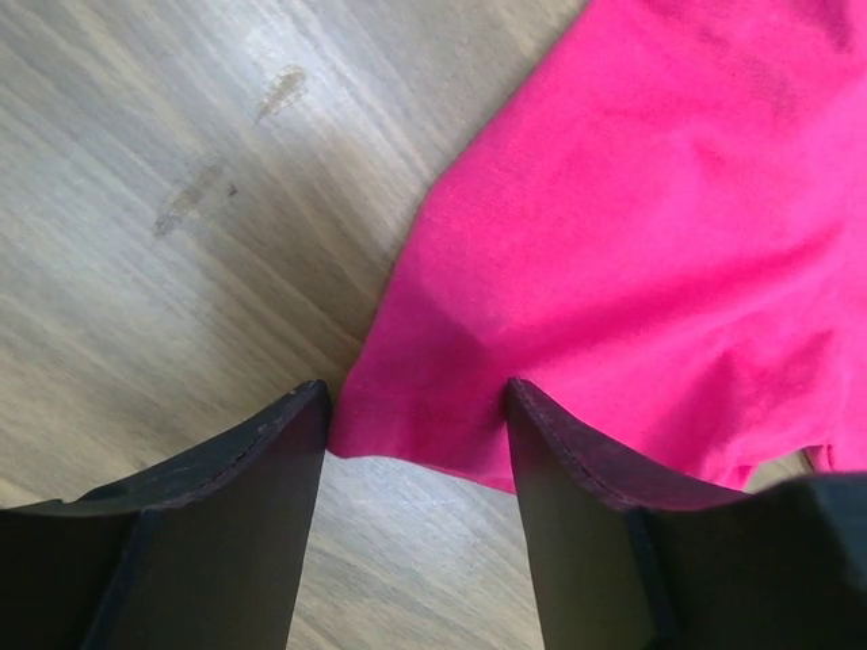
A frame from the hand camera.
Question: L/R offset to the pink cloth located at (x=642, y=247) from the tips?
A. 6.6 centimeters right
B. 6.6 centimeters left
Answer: A

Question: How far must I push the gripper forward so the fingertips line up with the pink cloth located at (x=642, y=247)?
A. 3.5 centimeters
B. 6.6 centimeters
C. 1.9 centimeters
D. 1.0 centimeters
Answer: A

